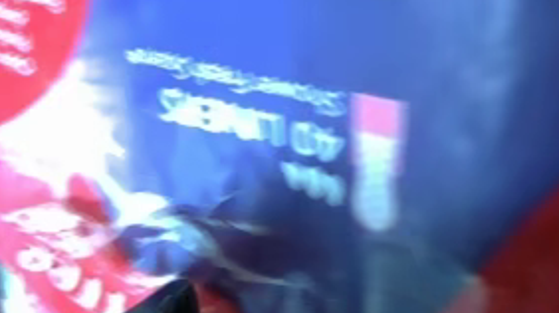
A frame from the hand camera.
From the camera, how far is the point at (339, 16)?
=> 83 millimetres.
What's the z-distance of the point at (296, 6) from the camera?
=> 86 millimetres.
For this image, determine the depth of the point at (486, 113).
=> 78 millimetres.
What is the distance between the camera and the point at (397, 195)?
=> 86 millimetres.
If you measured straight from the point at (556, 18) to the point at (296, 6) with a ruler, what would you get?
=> 34 millimetres.
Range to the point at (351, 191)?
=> 89 millimetres.
